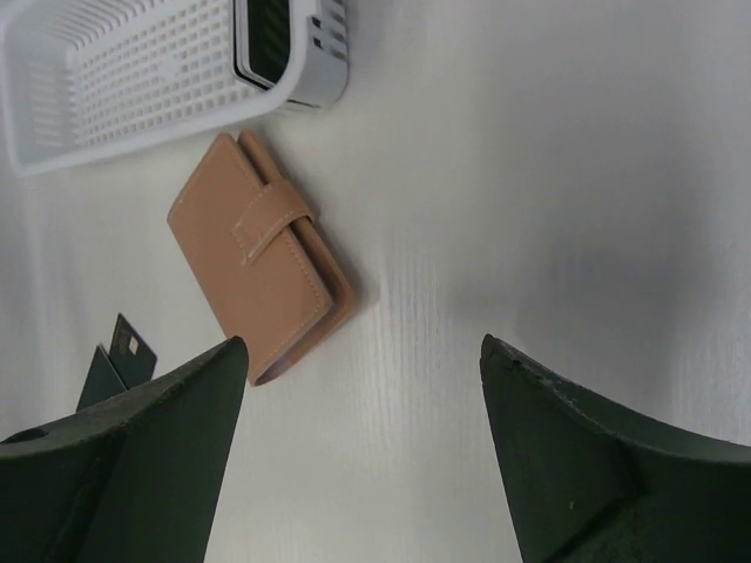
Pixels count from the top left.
Query: Suppose the dark card located at (132, 357) gets flicked horizontally so it crosses the whole picture before leaving. Does it go right or left?
Result: Right.
Query: Would you need to subtract from the dark card located at (132, 357)'s x-coordinate to reach the centre's x?
Result: No.
